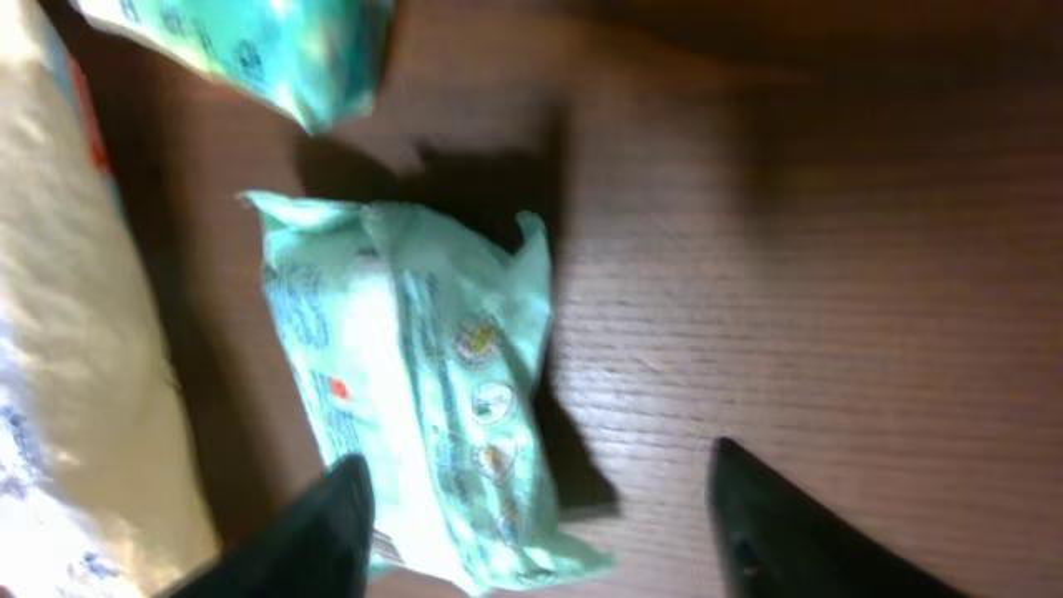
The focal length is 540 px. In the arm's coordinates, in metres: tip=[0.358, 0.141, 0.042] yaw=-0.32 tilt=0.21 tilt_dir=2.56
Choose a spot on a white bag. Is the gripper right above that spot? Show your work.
White bag: at (105, 522)
Going straight down, the gripper lands at: (567, 358)
Error right in the picture ≈ -0.109 m
Error up in the picture ≈ -0.034 m
Picture right, in the arm's axes = (cos(yaw), sin(yaw)) = (cos(-0.32), sin(-0.32)) = (0.949, -0.315)
Picture up, in the arm's axes = (-sin(yaw), cos(yaw)) = (0.315, 0.949)
Move = error right × picture right + error up × picture up = -0.109 × (0.949, -0.315) + (-0.034) × (0.315, 0.949) = (-0.114, 0.002) m
Target = tip + move = (0.358, 0.141) + (-0.114, 0.002) = (0.244, 0.143) m
Length of the move = √((-0.114)² + 0.002²) = 0.114 m
Lined up (within 0.02 m)? 0.114 ≥ 0.02, so no
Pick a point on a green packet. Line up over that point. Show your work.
Green packet: at (411, 308)
Going straight down, the gripper lands at: (567, 358)
Error right in the picture ≈ -0.026 m
Error up in the picture ≈ 0.027 m
Picture right, in the arm's axes = (cos(yaw), sin(yaw)) = (cos(-0.32), sin(-0.32)) = (0.949, -0.315)
Picture up, in the arm's axes = (-sin(yaw), cos(yaw)) = (0.315, 0.949)
Move = error right × picture right + error up × picture up = -0.026 × (0.949, -0.315) + 0.027 × (0.315, 0.949) = (-0.016, 0.034) m
Target = tip + move = (0.358, 0.141) + (-0.016, 0.034) = (0.342, 0.175) m
Length of the move = √((-0.016)² + 0.034²) = 0.038 m
Lined up before moving (within 0.02 m)? 0.038 ≥ 0.02, so no
